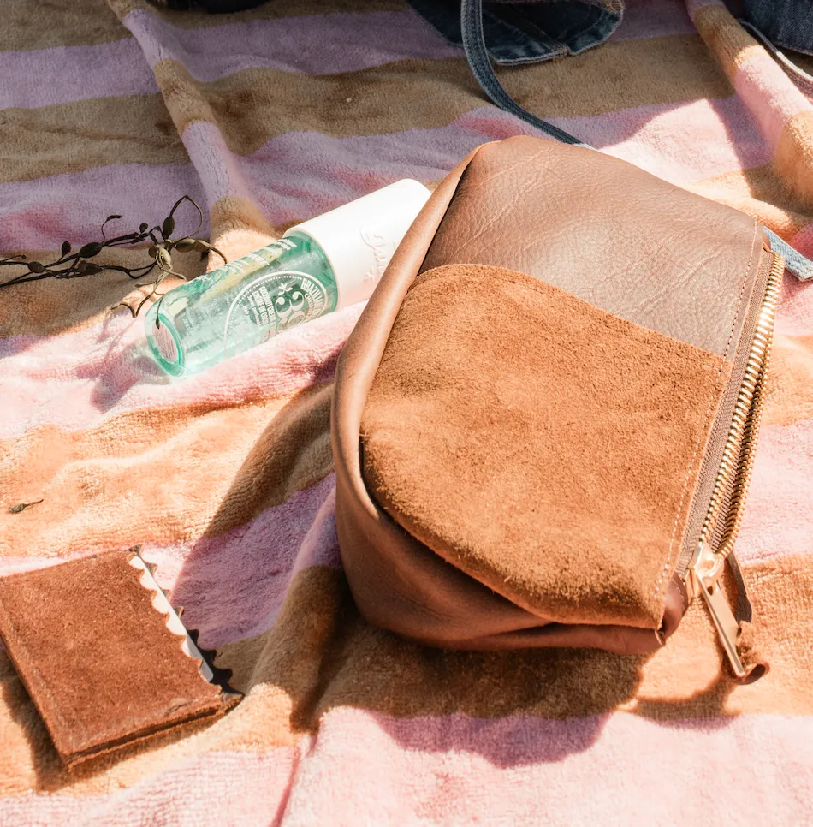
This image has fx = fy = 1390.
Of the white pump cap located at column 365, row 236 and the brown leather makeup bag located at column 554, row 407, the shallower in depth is the brown leather makeup bag.
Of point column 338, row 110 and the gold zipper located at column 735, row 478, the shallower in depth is the gold zipper located at column 735, row 478.
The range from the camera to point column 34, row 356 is 26 inches.
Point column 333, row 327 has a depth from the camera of 25 inches.
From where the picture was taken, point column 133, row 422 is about 24 inches away.
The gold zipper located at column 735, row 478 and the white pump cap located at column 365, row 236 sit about 8 inches from each other.
